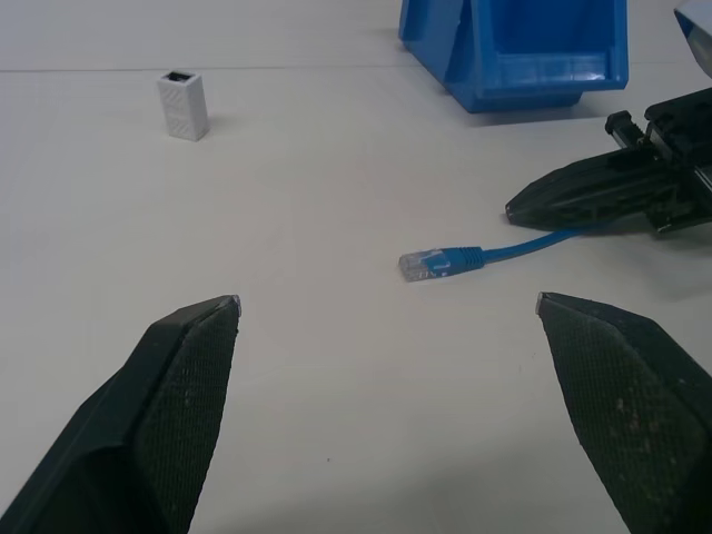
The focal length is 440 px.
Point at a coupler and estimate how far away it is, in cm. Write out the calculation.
Pixel: (183, 102)
Opposite edges: (178, 71), (188, 139)
Apparent size = √((188 − 178)² + (139 − 71)²) = 69 px
Actual size ≈ 3.7 cm
Distance = focal length × actual size / apparent size = 440 × 3.7 / 69 = 23.6 cm
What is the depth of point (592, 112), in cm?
34.4
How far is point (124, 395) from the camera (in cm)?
6.2
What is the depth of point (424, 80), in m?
0.349
